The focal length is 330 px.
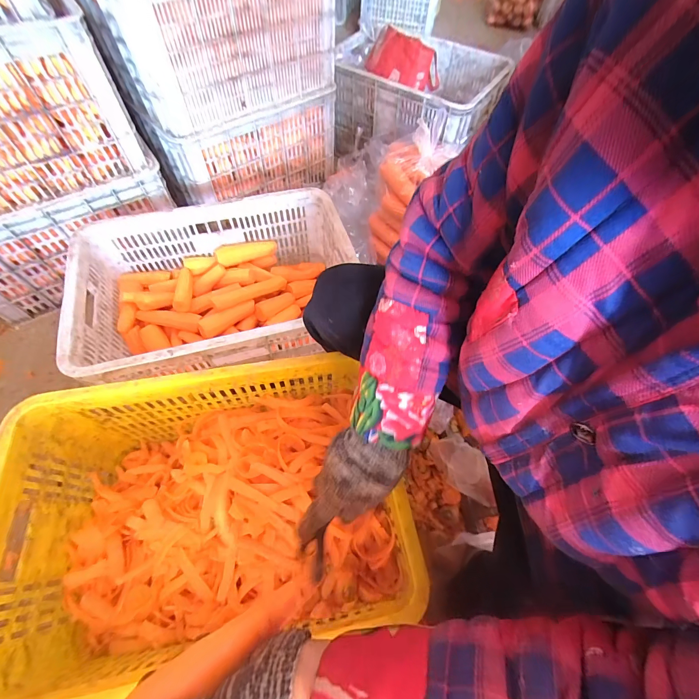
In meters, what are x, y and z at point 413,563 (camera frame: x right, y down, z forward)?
(0.077, 0.258, 0.398)

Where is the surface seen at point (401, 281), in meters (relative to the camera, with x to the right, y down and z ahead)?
(0.050, -0.066, 0.319)

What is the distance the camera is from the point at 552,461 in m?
0.221

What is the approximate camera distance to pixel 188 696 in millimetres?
236

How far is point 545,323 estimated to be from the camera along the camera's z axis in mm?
186

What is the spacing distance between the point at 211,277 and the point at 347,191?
517mm

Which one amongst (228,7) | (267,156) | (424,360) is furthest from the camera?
(267,156)

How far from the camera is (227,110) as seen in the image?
2.674 ft

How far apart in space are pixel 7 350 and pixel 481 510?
1183 millimetres

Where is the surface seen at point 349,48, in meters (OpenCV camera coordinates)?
(-0.001, -1.018, 1.118)

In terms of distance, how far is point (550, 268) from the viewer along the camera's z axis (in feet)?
0.570

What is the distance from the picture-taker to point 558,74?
6.57 inches

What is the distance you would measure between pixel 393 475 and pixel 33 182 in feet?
2.943

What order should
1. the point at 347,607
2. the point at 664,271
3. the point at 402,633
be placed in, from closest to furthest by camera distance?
1. the point at 664,271
2. the point at 402,633
3. the point at 347,607

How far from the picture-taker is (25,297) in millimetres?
822

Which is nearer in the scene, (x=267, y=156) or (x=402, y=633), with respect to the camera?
(x=402, y=633)

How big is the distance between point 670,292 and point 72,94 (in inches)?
35.98

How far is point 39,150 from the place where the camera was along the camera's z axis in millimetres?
642

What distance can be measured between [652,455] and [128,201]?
1.018 meters

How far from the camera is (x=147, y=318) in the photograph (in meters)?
0.710

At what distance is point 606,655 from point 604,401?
158 millimetres

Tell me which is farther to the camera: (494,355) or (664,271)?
(494,355)

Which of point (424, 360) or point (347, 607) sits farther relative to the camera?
point (347, 607)
